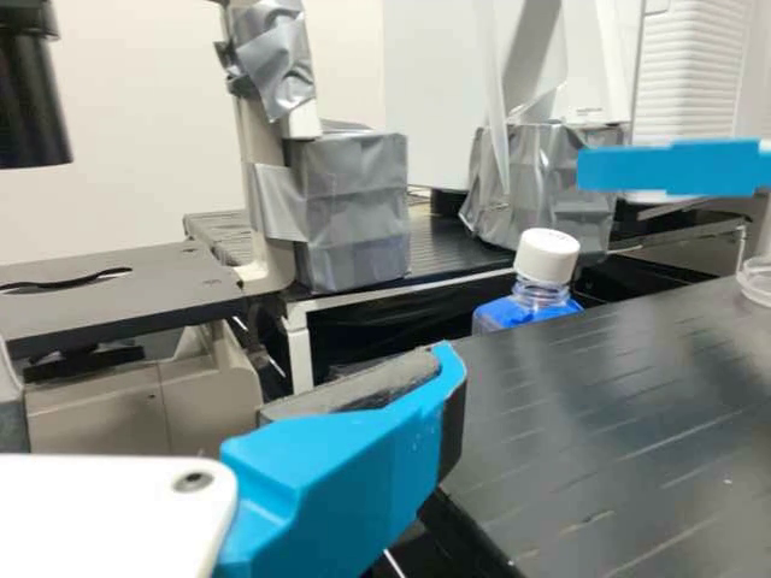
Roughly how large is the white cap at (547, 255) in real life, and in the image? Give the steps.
True size ≈ 3.8 cm
Edge pixels: (518, 248), (574, 262)
Size in pixels = √((574 - 518)² + (262 - 248)²) = 58 px
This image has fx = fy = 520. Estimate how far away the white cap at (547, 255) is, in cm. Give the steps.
Depth = focal length · true size / size in pixels = 520 · 3.8 / 58 = 34.1 cm
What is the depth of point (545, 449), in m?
0.201
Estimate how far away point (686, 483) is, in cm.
18.1
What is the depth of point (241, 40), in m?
0.331
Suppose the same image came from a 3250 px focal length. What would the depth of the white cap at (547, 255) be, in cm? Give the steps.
Depth = focal length · true size / size in pixels = 3250 · 3.8 / 58 = 212.9 cm
